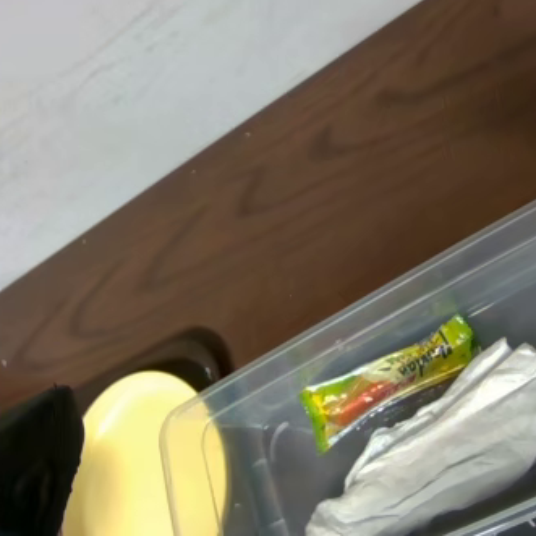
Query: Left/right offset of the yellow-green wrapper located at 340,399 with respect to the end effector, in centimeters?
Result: right by 0.3
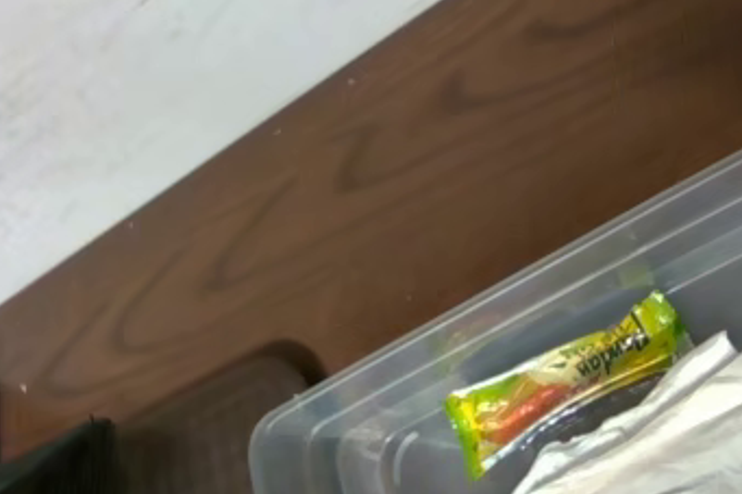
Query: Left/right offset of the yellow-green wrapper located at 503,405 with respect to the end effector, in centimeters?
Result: right by 1.8
